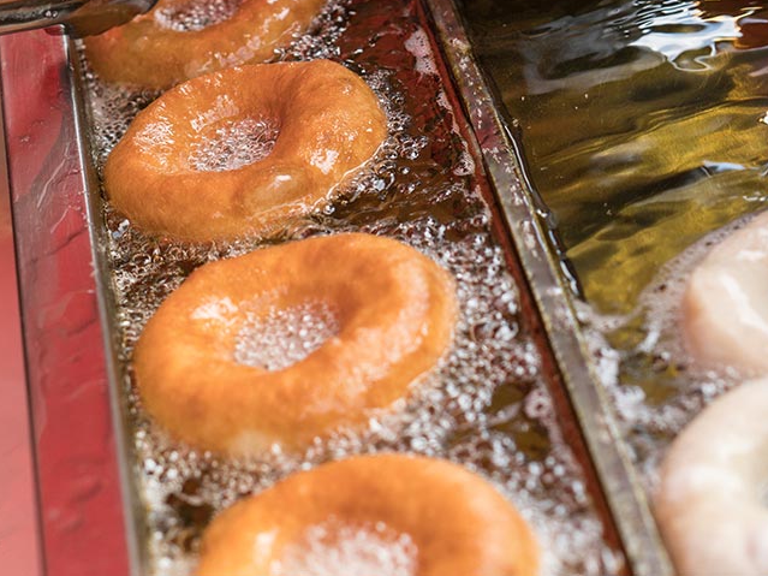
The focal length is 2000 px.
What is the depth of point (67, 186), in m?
0.60
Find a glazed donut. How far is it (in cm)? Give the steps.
Position in the image: (293, 343)
Opposite edges: (140, 391), (451, 291)
Size in pixels = sqrt((451 - 140)**2 + (391 - 291)**2) = 327 px
Real size ~ 9.0 cm
Distance from the camera = focal length * real size / size in pixels = 2000 * 9.0 / 327 = 55.0 cm
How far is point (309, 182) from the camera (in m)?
0.60
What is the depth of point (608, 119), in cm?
61.0
